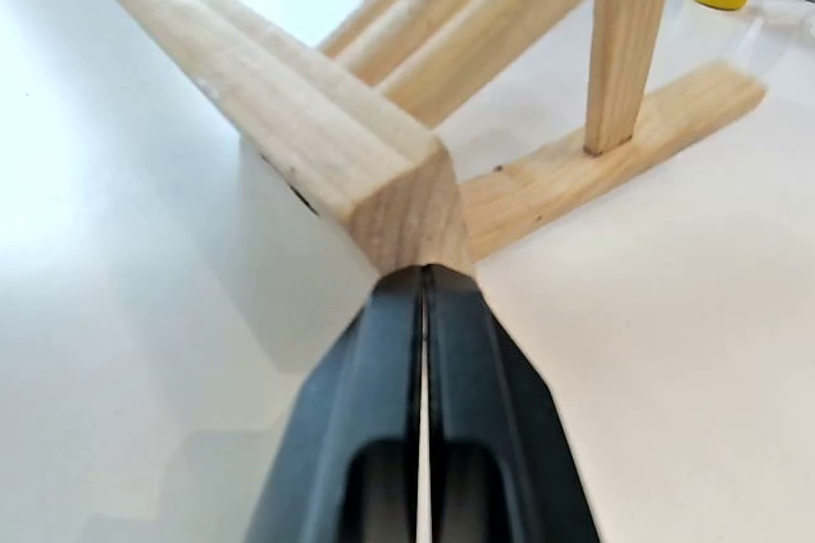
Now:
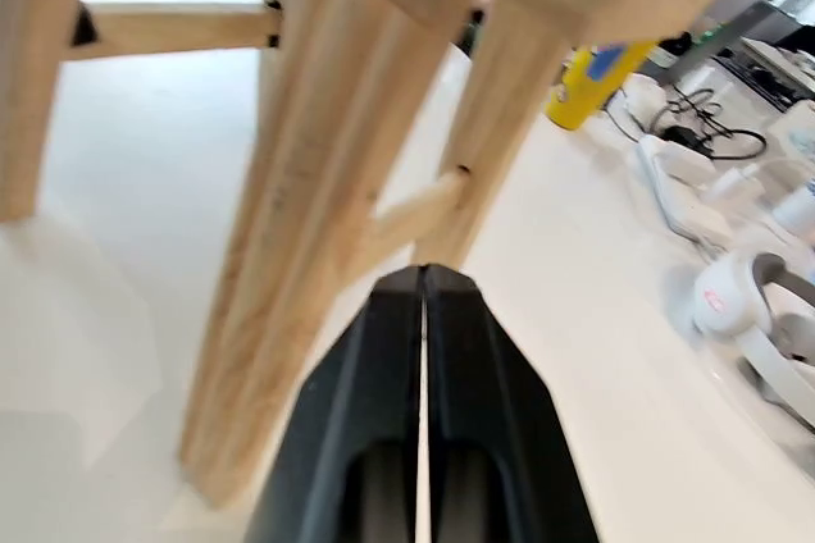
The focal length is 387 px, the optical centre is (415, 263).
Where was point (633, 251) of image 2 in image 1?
out of view
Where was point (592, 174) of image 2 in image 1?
[785, 48]
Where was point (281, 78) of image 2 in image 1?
moved
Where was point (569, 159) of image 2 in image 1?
[749, 39]
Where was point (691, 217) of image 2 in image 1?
out of view
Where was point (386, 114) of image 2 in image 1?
moved
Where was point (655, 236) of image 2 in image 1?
out of view
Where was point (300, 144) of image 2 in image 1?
moved
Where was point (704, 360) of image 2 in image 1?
out of view
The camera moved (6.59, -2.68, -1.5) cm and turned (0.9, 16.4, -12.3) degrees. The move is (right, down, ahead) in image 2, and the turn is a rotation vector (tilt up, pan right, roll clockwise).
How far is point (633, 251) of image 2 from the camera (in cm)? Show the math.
In image 1: out of view, so can't triangulate
Estimated depth ≈ 45.6 cm
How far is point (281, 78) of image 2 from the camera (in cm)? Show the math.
In image 1: it moved, so can't triangulate
Estimated depth ≈ 8.9 cm
